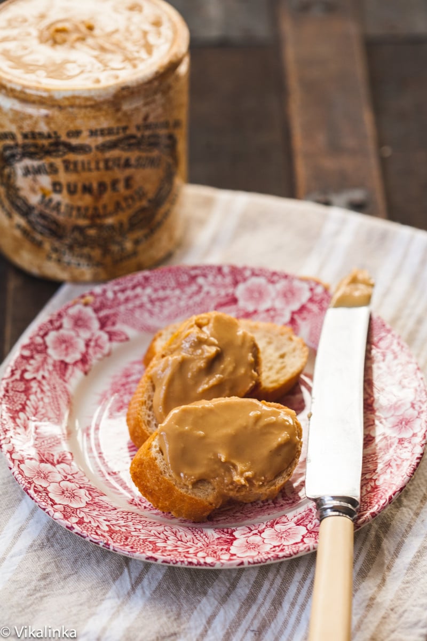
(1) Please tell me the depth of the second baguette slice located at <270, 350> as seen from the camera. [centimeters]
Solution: Approximately 52.5 cm.
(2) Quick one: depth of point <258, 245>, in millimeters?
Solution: Approximately 636 mm.
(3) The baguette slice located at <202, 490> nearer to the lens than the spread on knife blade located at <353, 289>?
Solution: Yes.
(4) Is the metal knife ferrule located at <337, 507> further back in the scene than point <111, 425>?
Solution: No.
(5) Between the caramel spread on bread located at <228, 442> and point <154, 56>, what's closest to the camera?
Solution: The caramel spread on bread located at <228, 442>.
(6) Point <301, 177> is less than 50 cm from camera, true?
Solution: No.
